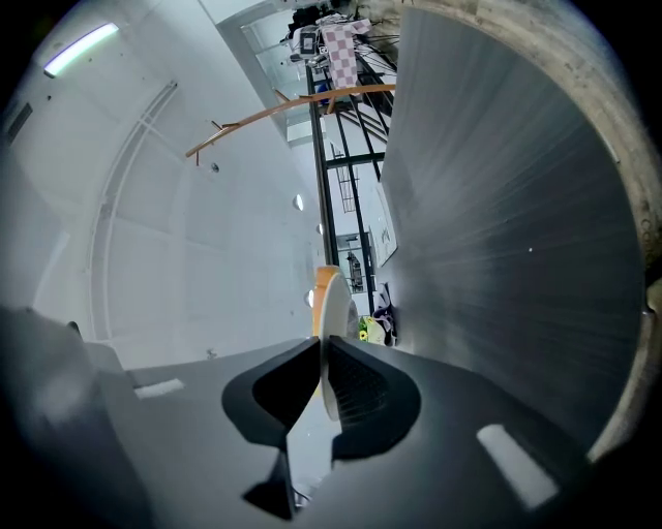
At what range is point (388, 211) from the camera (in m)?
0.36

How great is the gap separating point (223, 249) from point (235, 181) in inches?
75.15

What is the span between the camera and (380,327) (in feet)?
1.89

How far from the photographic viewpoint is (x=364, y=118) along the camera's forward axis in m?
2.48

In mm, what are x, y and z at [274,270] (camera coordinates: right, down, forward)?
(-1716, 263, 4971)

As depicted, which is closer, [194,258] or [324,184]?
[324,184]

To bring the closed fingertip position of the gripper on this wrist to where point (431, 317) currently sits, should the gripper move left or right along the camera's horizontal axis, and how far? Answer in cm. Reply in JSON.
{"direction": "right", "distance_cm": 15.9}

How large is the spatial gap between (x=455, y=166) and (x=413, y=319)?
0.879 ft

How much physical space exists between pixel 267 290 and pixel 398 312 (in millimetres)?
4589

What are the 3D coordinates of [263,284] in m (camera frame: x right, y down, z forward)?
(-1.847, 0.652, 4.325)

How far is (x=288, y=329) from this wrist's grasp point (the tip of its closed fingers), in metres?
5.38

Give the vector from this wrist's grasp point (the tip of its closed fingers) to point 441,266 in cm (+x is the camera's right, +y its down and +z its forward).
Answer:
(14.3, -4.8, 5.7)

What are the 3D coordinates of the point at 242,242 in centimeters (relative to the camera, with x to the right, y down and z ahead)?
(-218.1, -51.4, 374.5)

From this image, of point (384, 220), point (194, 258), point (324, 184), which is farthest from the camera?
point (194, 258)

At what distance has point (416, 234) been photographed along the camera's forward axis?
225 mm

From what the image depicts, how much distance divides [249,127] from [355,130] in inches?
93.79

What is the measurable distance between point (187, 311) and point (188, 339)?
471 mm

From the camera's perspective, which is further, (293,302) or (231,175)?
(293,302)

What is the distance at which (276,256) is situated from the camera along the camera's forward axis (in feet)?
17.13

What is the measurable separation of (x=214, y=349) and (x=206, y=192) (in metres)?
3.17

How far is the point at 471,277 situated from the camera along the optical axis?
0.11 meters

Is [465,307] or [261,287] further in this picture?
[261,287]

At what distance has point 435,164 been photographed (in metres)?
0.13

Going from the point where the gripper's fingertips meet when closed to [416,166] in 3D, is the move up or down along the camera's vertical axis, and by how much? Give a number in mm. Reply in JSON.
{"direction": "up", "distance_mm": 183}

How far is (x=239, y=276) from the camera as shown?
3.48 meters

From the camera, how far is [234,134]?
9.104 ft

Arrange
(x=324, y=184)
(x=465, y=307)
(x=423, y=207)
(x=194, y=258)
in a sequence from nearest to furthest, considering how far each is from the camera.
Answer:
(x=465, y=307) → (x=423, y=207) → (x=324, y=184) → (x=194, y=258)
